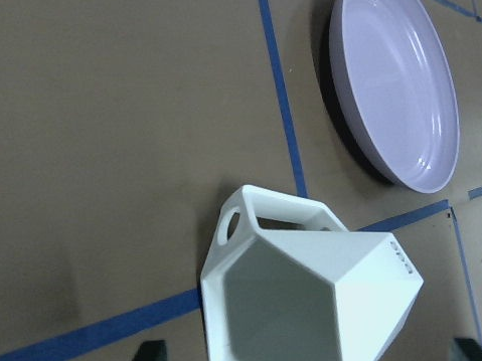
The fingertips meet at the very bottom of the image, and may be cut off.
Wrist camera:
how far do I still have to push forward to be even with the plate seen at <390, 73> 10.8 inches
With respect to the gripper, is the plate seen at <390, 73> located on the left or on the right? Right
